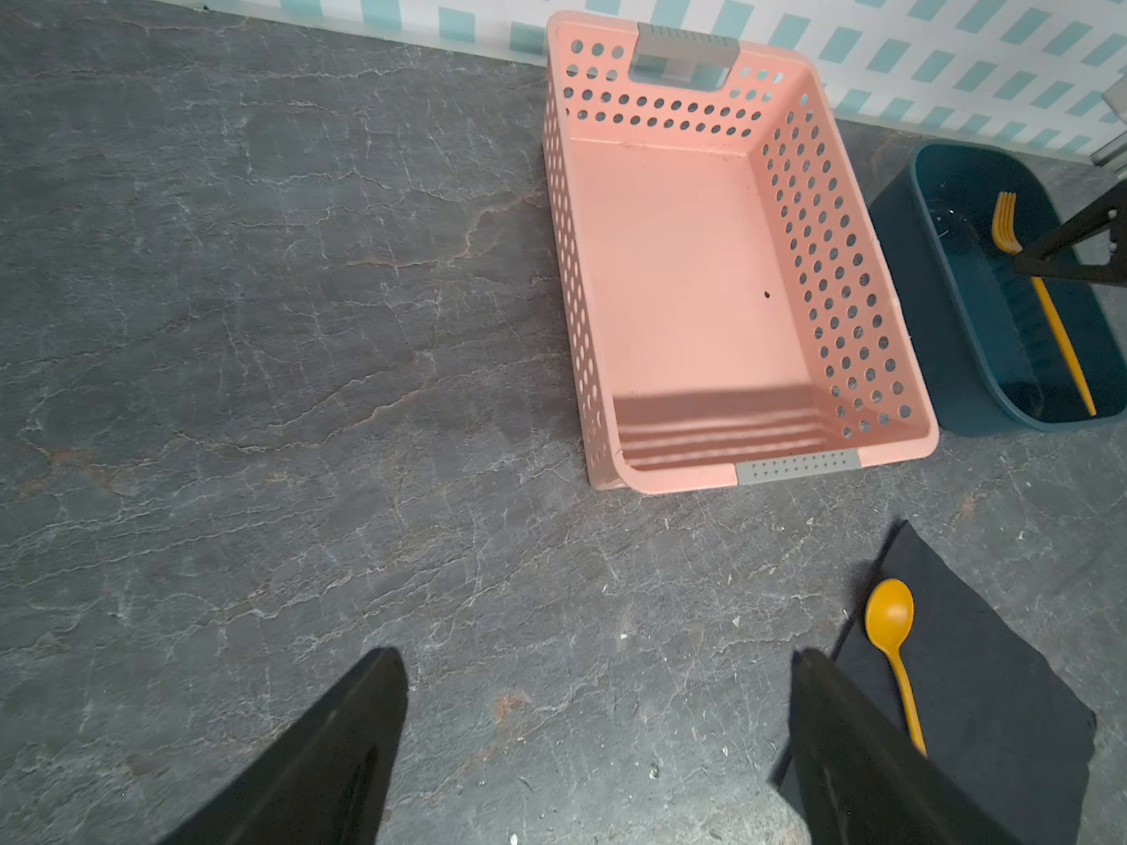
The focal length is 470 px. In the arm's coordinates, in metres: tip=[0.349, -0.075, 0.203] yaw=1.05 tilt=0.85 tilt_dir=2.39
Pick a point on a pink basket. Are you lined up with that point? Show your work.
Pink basket: pixel (851, 291)
Spot straight below the gripper: (502, 626)
Offset right in the image ≈ 0.228 m
Offset up in the image ≈ 0.205 m
Image right, in the arm's axes = (cos(yaw), sin(yaw)) = (cos(1.05), sin(1.05)) = (0.498, 0.867)
Image up, in the arm's axes = (-sin(yaw), cos(yaw)) = (-0.867, 0.498)
Move = offset right × image right + offset up × image up = 0.228 × (0.498, 0.867) + 0.205 × (-0.867, 0.498) = (-0.064, 0.300) m
Target = tip + move = (0.349, -0.075) + (-0.064, 0.300) = (0.285, 0.225) m
Distance to move = √((-0.064)² + 0.300²) = 0.307 m
Lined up (within 0.02 m)? 0.307 ≥ 0.02, so no
